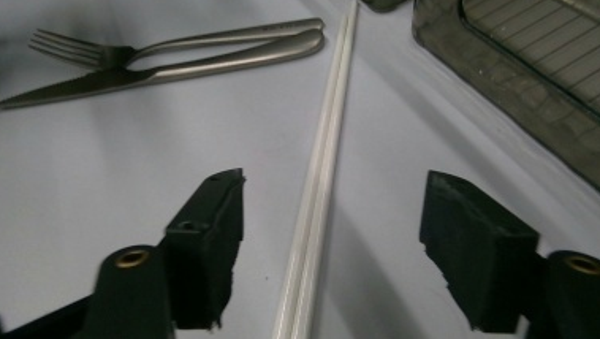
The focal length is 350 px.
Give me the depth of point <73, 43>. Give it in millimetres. Roughly 238 millimetres
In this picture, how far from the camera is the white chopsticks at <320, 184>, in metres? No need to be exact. Roughly 0.16 metres
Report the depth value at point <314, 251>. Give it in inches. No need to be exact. Roughly 6 inches
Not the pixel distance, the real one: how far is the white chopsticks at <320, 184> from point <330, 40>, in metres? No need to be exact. Roughly 0.10 metres
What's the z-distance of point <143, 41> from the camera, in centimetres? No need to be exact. Roughly 25 centimetres
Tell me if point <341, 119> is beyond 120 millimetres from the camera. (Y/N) Y
